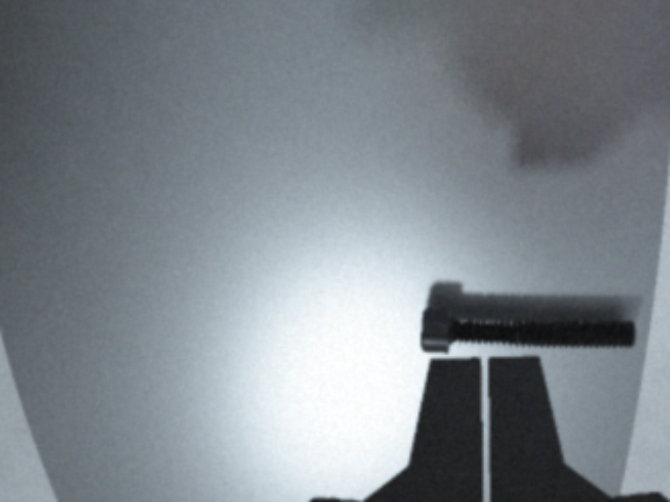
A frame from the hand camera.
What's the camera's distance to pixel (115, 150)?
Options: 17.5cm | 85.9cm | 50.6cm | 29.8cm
17.5cm
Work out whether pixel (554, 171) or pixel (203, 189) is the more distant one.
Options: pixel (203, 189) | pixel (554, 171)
pixel (203, 189)
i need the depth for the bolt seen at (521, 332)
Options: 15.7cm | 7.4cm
15.7cm
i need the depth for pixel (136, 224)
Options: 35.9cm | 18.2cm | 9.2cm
18.2cm
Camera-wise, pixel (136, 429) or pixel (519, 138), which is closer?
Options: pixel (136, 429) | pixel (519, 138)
pixel (519, 138)
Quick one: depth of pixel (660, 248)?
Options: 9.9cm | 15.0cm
15.0cm
